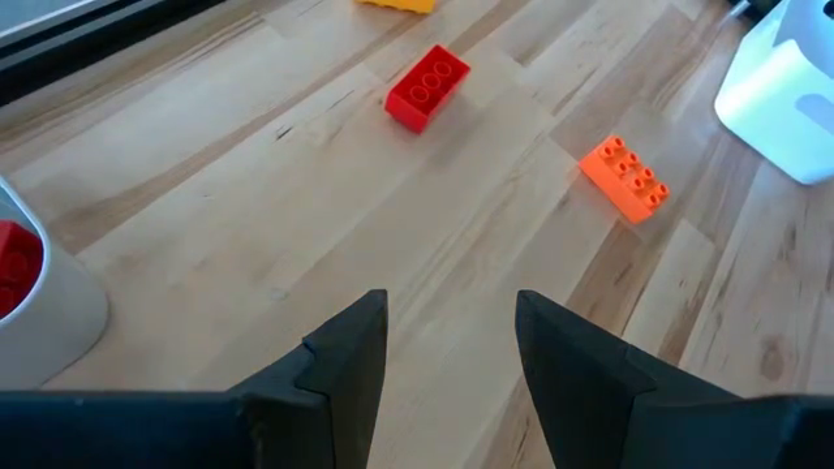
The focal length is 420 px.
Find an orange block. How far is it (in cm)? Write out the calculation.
Pixel: (626, 179)
Opposite edges: (594, 147), (653, 210)
Size in the image = √((653 − 594)² + (210 − 147)²) = 86 px
Real size ≈ 6.3 cm
Distance from the camera = focal length × real size / size in the image = 420 × 6.3 / 86 = 30.8 cm
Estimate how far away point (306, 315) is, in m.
0.23
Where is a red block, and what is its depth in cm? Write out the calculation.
Pixel: (426, 89)
Opposite edges: (406, 73), (442, 100)
Size in the image = √((442 − 406)² + (100 − 73)²) = 45 px
Real size ≈ 3.2 cm
Distance from the camera = focal length × real size / size in the image = 420 × 3.2 / 45 = 29.9 cm
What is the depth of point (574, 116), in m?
0.35
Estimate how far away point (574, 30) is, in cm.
39.9
